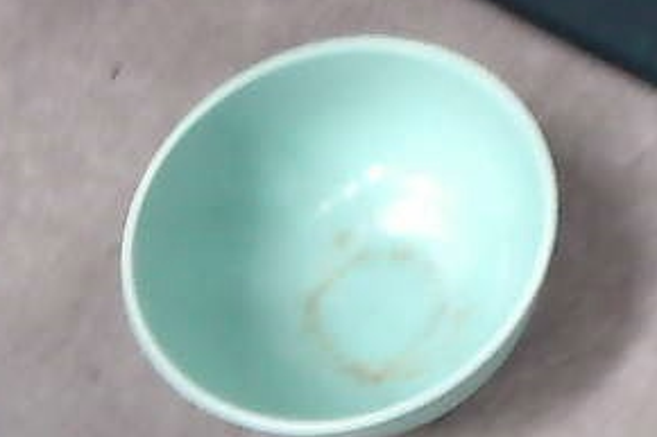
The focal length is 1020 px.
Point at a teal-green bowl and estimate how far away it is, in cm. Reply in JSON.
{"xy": [343, 223], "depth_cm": 32.7}
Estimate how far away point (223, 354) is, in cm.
28.9
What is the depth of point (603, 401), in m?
0.303
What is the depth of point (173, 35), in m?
0.387
